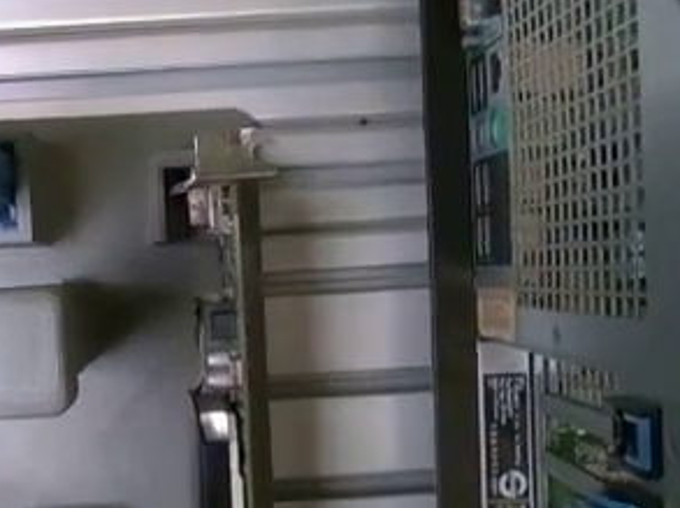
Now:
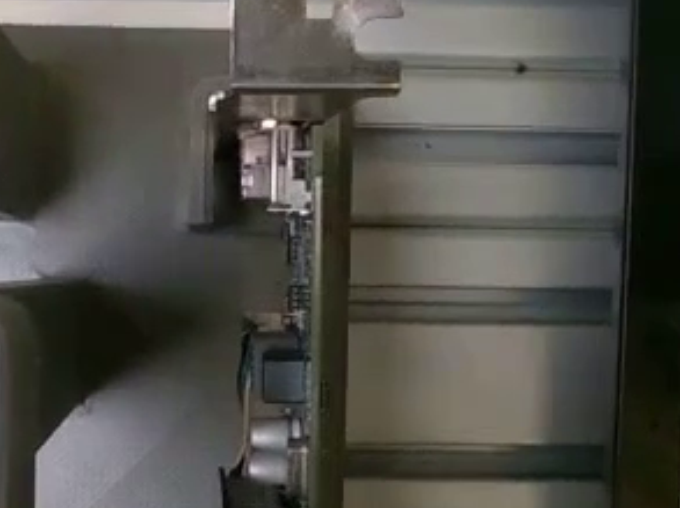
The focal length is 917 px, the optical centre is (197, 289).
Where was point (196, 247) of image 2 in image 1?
[160, 255]
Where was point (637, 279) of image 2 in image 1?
[438, 255]
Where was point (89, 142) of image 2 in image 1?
[85, 192]
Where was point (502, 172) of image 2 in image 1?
[356, 191]
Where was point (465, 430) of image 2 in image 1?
[345, 361]
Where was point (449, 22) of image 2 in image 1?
[314, 95]
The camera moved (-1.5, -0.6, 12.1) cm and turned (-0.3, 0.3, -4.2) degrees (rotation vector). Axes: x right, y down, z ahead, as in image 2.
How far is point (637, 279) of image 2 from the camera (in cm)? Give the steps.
Same point in image 1: (438, 255)
Lens distortion: small
With the camera's turn undone = (438, 255) rotated by (0.3, -0.3, 4.2) degrees = (435, 268)
Disparity in x = 435 - 637 = -202 px
Pixels from centre = 435 - 197 = 238 px
Depth = (focal length × move right - pixels from centre × move ahead) / disparity = (917 × (-1.5) - 238 × 12.1) / (-202) = (-1375.5 - 2879.8) / (-202) = -4255.3 / (-202) = 21.1 cm
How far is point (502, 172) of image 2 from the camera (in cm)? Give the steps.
Same point in image 1: (356, 191)
Lens distortion: small
With the camera's turn undone = (356, 191) rotated by (0.3, -0.3, 4.2) degrees = (358, 198)
Disparity in x = 358 - 502 = -144 px
Pixels from centre = 358 - 197 = 161 px
Depth = (focal length × move right - pixels from centre × move ahead) / disparity = (917 × (-1.5) - 161 × 12.1) / (-144) = (-1375.5 - 1948.1) / (-144) = -3323.6 / (-144) = 23.1 cm
